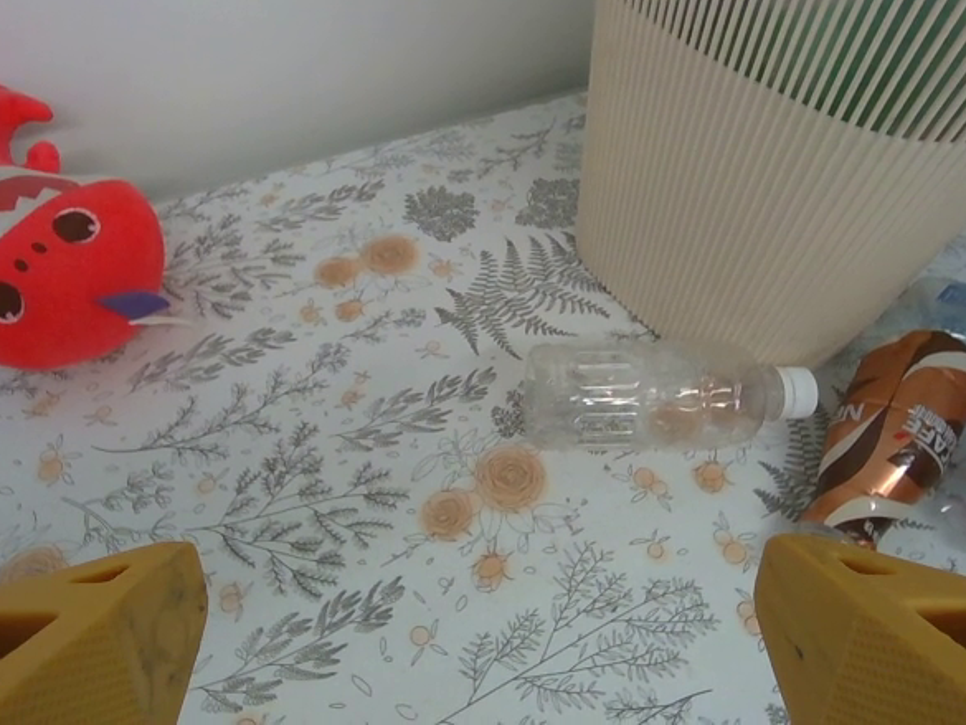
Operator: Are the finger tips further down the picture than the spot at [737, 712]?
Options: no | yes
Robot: no
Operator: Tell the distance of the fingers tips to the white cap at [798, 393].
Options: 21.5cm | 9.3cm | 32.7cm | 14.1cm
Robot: 32.7cm
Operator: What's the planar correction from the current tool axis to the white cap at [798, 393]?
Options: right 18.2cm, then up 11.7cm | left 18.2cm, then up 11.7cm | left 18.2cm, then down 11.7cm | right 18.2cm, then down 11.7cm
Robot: right 18.2cm, then down 11.7cm
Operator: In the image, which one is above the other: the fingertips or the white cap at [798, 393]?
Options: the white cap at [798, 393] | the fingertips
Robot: the white cap at [798, 393]
